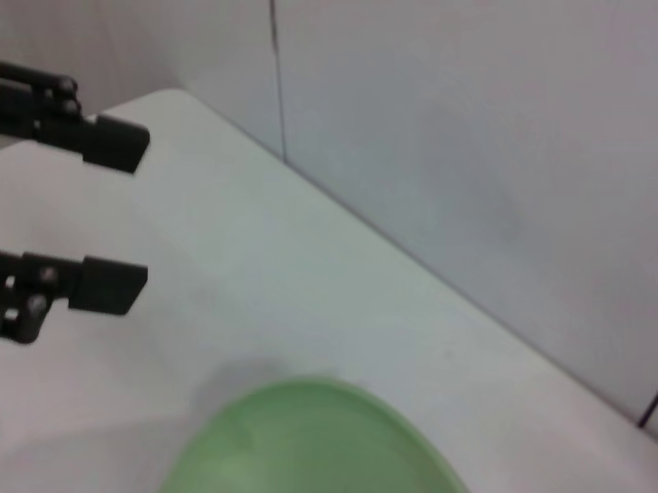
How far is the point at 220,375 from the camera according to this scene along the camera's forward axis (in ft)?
1.465

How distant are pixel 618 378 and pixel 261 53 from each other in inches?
15.86

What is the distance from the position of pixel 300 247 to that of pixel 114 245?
6.41 inches

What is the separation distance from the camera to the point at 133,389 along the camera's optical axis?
43.9 cm

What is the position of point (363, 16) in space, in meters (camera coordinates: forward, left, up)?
(0.450, -0.020, 0.166)

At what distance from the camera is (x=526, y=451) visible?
1.331 feet

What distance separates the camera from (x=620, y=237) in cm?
36.8

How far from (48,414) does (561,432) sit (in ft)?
1.127

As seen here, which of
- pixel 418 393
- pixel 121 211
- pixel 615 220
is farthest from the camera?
pixel 121 211

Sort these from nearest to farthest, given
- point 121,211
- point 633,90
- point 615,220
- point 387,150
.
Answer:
point 633,90, point 615,220, point 387,150, point 121,211

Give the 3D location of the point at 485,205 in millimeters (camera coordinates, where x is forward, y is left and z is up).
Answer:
(438, -105, 30)

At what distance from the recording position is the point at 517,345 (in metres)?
0.467

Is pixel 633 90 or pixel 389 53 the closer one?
pixel 633 90

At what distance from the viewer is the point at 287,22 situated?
1.720 ft

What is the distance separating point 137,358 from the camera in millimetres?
458

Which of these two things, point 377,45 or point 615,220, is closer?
point 615,220

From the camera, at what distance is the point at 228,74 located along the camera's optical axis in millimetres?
646

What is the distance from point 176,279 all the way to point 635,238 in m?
0.344

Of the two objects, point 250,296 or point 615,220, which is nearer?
point 615,220

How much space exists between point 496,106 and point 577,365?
0.192m

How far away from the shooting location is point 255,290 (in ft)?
1.668

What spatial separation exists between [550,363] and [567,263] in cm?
9.0

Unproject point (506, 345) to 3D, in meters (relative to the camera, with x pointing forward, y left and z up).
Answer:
(0.467, -0.127, -0.073)
